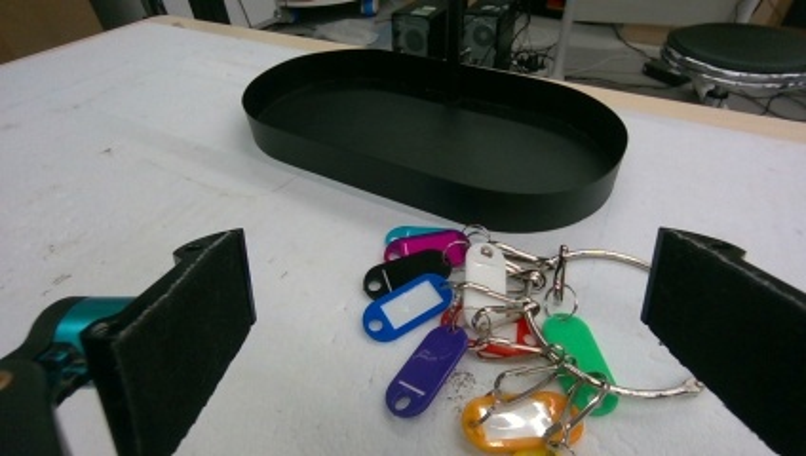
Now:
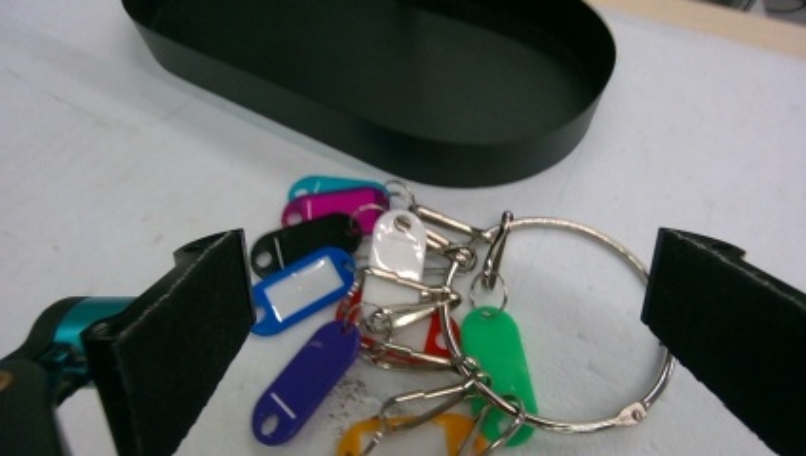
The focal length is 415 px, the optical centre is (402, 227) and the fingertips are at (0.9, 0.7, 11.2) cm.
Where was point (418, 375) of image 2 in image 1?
[515, 365]
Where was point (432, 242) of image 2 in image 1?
[508, 267]
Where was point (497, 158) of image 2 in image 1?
[547, 206]
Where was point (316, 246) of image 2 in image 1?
[416, 273]
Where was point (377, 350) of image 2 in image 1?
[481, 343]
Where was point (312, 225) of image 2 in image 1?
[409, 259]
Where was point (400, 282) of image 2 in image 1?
[490, 294]
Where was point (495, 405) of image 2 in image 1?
[583, 380]
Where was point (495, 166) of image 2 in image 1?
[546, 212]
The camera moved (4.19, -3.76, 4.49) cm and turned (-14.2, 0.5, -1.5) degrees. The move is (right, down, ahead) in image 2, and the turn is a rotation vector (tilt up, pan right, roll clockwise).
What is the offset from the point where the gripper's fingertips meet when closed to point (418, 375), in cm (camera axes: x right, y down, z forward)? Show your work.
Same point in image 1: (515, 365)
Lens distortion: small
With the camera's turn undone = (515, 365) rotated by (14.2, -0.5, 1.5) degrees = (503, 260)
Parallax in y = 260 - 375 = -115 px
Pixels from centre = 260 - 227 = 33 px
Depth = (focal length × move down - pixels from centre × move ahead) / parallax = (415 × (-3.76) - 33 × 4.49) / (-115) = (-1560.4 - 148.17) / (-115) = -1708.57 / (-115) = 14.9 cm
Right of the camera = (x - centre x) × depth / focal length = (418 - 402) × 14.9 / 415 = 0.6 cm
Down from the camera = (y - centre y) × depth / focal length = (375 - 227) × 14.9 / 415 = 5.3 cm
Offset = (right, down, depth) - fingertips = (0.6, 5.3, 14.9) - (0.9, 0.7, 11.2) = (-0.3, 4.6, 3.7) cm
Between the fingers? no
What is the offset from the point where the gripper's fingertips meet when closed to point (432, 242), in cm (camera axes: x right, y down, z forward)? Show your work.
Same point in image 1: (508, 267)
Lens distortion: small
With the camera's turn undone = (508, 267) rotated by (14.2, -0.5, 1.5) degrees = (505, 166)
Parallax in y = 166 - 242 = -76 px
Pixels from centre = 166 - 227 = -61 px
Depth = (focal length × move down - pixels from centre × move ahead) / parallax = (415 × (-3.76) - (-61) × 4.49) / (-76) = (-1560.4 - (-273.89)) / (-76) = -1286.51 / (-76) = 16.9 cm
Right of the camera = (x - centre x) × depth / focal length = (432 - 402) × 16.9 / 415 = 1.2 cm
Down from the camera = (y - centre y) × depth / focal length = (242 - 227) × 16.9 / 415 = 0.6 cm
Offset = (right, down, depth) - fingertips = (1.2, 0.6, 16.9) - (0.9, 0.7, 11.2) = (0.3, -0.1, 5.7) cm
Between the fingers? no
